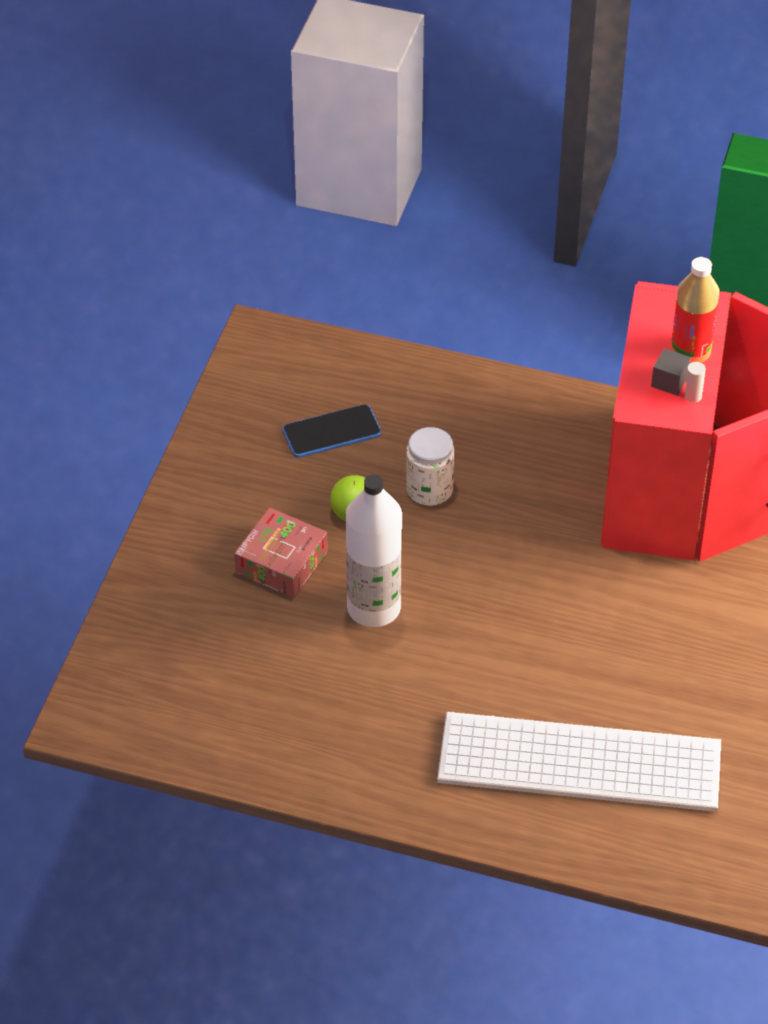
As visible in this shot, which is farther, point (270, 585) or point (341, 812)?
point (270, 585)

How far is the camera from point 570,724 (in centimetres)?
411.4

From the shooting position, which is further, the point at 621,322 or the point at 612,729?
the point at 621,322

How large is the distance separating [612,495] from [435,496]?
1.049ft

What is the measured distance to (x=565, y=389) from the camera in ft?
15.10

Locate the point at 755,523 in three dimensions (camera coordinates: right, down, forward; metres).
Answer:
(0.619, 0.019, 4.340)

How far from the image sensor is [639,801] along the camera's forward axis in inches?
158.43

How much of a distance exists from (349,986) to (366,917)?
0.499 feet

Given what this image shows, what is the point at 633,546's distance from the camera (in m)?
4.35

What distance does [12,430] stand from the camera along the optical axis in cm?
574.2

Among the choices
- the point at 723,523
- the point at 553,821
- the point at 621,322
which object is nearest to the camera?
the point at 553,821

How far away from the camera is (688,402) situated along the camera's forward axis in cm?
415.3

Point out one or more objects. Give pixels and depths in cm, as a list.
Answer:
- box [281,552]: 429.2 cm
- cube [670,372]: 413.3 cm

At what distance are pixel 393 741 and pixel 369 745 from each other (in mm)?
39

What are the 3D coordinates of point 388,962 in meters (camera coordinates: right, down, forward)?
(0.008, 0.843, 4.870)

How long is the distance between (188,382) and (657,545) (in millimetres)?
1781

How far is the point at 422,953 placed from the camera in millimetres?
4882

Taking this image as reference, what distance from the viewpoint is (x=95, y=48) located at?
6.59 meters
